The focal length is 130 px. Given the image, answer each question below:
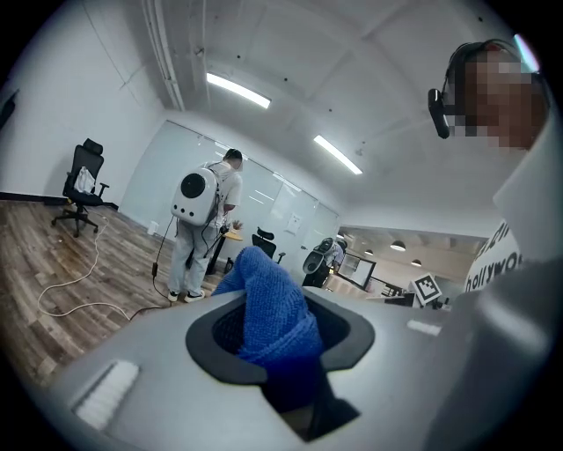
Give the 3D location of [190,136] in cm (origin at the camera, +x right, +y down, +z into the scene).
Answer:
(-189.9, -185.1, 228.7)

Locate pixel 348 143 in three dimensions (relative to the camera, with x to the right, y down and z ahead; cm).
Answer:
(170.2, -189.0, 268.4)

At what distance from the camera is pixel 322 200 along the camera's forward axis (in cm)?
364.6

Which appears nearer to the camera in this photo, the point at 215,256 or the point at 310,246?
the point at 215,256

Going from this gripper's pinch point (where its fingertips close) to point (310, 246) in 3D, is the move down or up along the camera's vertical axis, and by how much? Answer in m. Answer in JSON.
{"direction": "down", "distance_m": 0.617}

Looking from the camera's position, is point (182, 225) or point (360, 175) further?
point (360, 175)

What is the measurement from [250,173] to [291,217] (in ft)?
4.688

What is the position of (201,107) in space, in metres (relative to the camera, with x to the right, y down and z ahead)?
(-1.785, -2.658, 2.253)

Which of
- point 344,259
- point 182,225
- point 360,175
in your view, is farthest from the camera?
point 360,175

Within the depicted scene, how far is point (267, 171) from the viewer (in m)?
3.001

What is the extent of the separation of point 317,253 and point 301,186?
1.811 m

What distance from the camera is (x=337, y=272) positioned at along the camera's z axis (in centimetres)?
244.7

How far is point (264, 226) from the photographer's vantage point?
3036 millimetres

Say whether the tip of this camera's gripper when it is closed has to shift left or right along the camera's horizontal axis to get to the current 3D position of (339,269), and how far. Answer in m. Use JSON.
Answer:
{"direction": "right", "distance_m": 1.256}

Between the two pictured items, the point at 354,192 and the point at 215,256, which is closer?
the point at 215,256

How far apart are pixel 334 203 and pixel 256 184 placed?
240.8 cm

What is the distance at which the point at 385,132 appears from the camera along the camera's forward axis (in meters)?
1.981

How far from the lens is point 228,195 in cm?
120.2

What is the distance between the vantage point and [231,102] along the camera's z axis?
228.0cm

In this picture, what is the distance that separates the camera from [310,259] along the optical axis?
7.827 feet

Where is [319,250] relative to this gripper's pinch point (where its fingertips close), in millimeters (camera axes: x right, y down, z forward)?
(779, 485, 2282)

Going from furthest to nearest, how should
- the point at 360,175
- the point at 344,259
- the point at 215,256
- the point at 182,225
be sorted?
the point at 360,175
the point at 344,259
the point at 215,256
the point at 182,225

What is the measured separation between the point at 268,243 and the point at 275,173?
1.770m

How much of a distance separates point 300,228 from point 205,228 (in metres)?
2.602

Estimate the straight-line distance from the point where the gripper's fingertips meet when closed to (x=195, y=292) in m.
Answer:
1.487

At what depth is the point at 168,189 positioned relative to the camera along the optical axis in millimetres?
2216

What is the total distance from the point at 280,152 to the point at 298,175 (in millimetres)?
747
